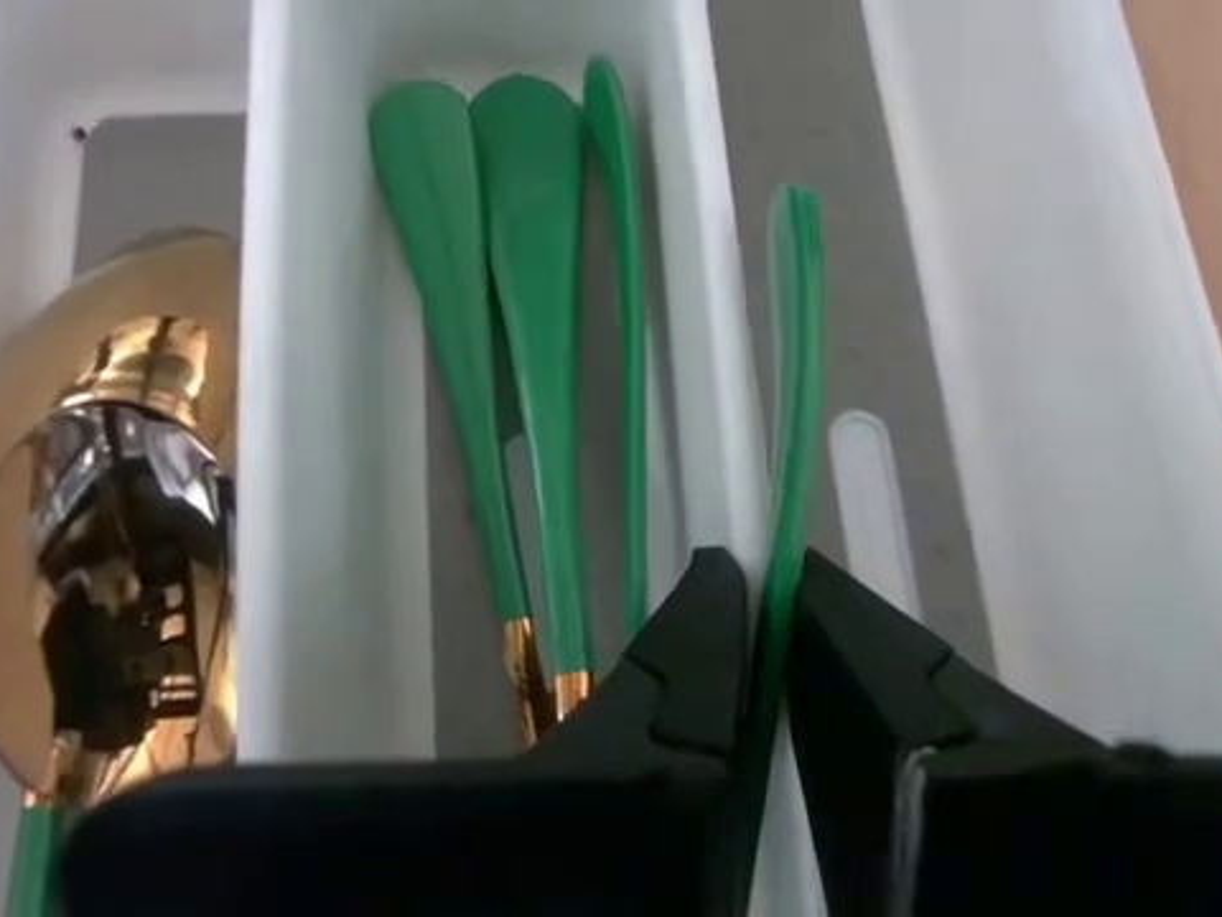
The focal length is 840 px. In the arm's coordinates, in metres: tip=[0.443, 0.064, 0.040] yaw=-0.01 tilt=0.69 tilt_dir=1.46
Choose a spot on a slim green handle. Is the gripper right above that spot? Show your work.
Slim green handle: at (777, 582)
Going straight down, the gripper lands at: (726, 633)
Error right in the picture ≈ -0.001 m
Error up in the picture ≈ -0.001 m
Picture right, in the arm's axes = (cos(yaw), sin(yaw)) = (cos(-0.01), sin(-0.01)) = (1.000, -0.010)
Picture up, in the arm's axes = (-sin(yaw), cos(yaw)) = (0.010, 1.000)
Move = error right × picture right + error up × picture up = -0.001 × (1.000, -0.010) + (-0.001) × (0.010, 1.000) = (-0.001, -0.001) m
Goal = tip + move = (0.443, 0.064) + (-0.001, -0.001) = (0.442, 0.063) m
Distance to move = √((-0.001)² + (-0.001)²) = 0.001 m
Lined up (within 0.02 m)? 0.001 < 0.02, so yes
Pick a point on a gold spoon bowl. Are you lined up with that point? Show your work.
Gold spoon bowl: at (100, 533)
Going straight down, the gripper lands at: (726, 633)
Error right in the picture ≈ -0.091 m
Error up in the picture ≈ 0.008 m
Picture right, in the arm's axes = (cos(yaw), sin(yaw)) = (cos(-0.01), sin(-0.01)) = (1.000, -0.010)
Picture up, in the arm's axes = (-sin(yaw), cos(yaw)) = (0.010, 1.000)
Move = error right × picture right + error up × picture up = -0.091 × (1.000, -0.010) + 0.008 × (0.010, 1.000) = (-0.091, 0.009) m
Goal = tip + move = (0.443, 0.064) + (-0.091, 0.009) = (0.352, 0.073) m
Distance to move = √((-0.091)² + 0.009²) = 0.091 m
Lined up (within 0.02 m)? 0.091 ≥ 0.02, so no
